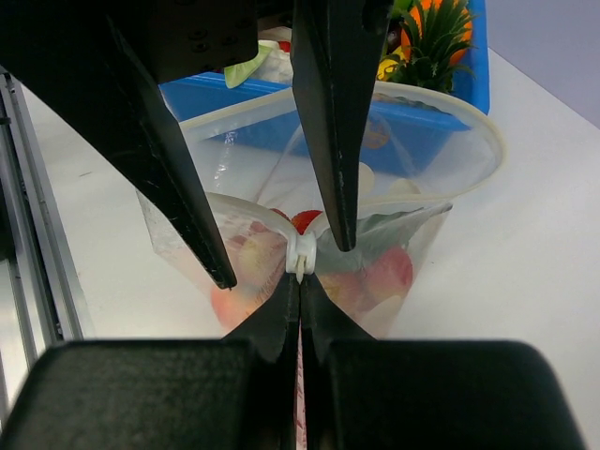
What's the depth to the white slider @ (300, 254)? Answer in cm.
Looks like 12.9 cm.
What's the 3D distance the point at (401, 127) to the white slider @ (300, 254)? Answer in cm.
The distance is about 28.4 cm.
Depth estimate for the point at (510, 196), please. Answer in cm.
Roughly 45.9 cm.
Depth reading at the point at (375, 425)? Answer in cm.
Somewhere near 2.9 cm.
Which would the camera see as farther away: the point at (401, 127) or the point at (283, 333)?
the point at (401, 127)
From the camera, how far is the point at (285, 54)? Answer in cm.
Its depth is about 40.5 cm.
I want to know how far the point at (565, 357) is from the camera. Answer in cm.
The point at (565, 357) sits about 36.0 cm away.
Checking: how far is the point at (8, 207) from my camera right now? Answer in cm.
Roughly 43.0 cm.
